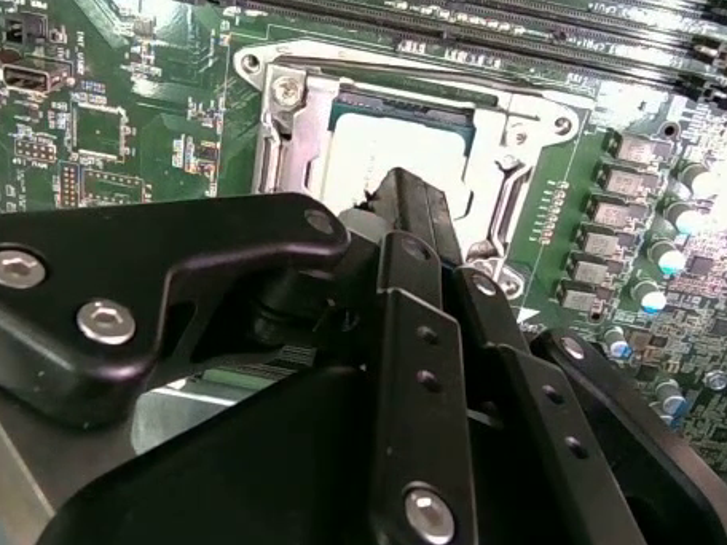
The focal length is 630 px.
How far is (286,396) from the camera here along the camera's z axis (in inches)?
3.31

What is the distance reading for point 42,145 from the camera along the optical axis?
0.655 feet

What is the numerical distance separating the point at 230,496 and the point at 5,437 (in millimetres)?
26

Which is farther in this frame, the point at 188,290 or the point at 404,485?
the point at 188,290

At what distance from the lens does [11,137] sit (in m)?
0.199

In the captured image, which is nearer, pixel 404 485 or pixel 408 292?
pixel 404 485

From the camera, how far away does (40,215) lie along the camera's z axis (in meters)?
0.083

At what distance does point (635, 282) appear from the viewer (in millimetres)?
211

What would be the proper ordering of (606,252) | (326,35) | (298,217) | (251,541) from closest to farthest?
1. (251,541)
2. (298,217)
3. (326,35)
4. (606,252)

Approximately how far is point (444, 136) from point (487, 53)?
2.6 centimetres

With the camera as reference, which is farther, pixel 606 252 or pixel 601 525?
pixel 606 252

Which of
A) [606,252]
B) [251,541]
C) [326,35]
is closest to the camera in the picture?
[251,541]

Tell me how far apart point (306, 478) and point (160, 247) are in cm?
3.9

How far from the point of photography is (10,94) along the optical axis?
0.193 meters

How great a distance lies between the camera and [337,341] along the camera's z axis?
0.365 ft

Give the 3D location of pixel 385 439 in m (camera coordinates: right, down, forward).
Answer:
(0.002, 0.019, 0.072)

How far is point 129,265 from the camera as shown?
83mm

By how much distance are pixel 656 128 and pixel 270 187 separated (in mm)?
118

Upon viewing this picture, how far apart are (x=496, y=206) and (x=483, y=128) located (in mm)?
25

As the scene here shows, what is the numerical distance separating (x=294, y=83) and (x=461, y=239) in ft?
0.231

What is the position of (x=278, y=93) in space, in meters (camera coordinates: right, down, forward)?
(-0.025, -0.052, 0.183)

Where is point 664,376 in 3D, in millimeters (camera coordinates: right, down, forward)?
(108, 38, 228)

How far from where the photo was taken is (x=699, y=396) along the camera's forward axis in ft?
0.759
